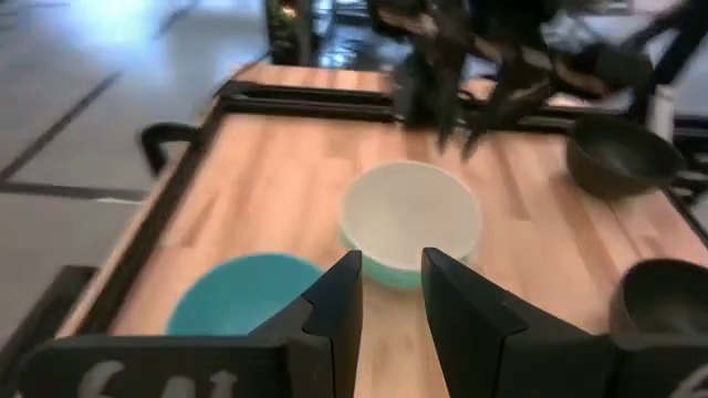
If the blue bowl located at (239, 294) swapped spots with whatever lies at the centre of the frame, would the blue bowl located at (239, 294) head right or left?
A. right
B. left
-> A
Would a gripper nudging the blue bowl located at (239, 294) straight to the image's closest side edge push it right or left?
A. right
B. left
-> B
